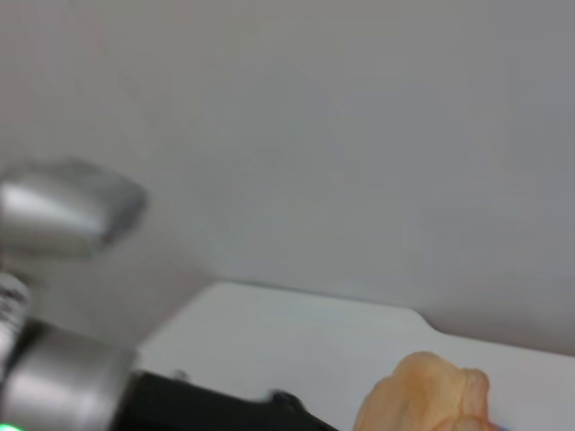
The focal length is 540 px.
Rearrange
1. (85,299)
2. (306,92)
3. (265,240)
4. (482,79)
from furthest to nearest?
1. (85,299)
2. (265,240)
3. (306,92)
4. (482,79)

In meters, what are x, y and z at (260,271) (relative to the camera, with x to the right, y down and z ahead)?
(-0.042, 0.069, 0.684)

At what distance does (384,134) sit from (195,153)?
0.25 m

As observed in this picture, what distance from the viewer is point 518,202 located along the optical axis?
381 millimetres

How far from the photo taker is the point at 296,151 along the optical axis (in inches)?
19.48

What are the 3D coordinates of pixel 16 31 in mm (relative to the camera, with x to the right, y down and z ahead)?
(-337, -225, 668)

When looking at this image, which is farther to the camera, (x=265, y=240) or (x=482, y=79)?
(x=265, y=240)

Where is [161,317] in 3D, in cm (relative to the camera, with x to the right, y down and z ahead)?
(-23.6, 18.0, 97.3)

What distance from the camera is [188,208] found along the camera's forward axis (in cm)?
68.3

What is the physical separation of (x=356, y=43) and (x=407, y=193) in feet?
0.42

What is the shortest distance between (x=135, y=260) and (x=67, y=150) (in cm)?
20.5

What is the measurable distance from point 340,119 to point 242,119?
116 mm

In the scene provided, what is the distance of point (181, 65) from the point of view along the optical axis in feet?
1.70

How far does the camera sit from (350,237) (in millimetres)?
526

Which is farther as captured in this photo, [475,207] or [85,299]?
[85,299]

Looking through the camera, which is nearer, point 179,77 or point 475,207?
point 475,207

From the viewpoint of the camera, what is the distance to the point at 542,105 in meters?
0.33

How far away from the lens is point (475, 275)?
1.491ft

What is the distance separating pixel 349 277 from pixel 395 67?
258mm

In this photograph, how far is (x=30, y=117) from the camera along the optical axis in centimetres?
80.8

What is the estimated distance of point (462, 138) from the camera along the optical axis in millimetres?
377

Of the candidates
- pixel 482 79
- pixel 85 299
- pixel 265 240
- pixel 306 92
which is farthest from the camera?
pixel 85 299

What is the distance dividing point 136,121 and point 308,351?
0.32 meters
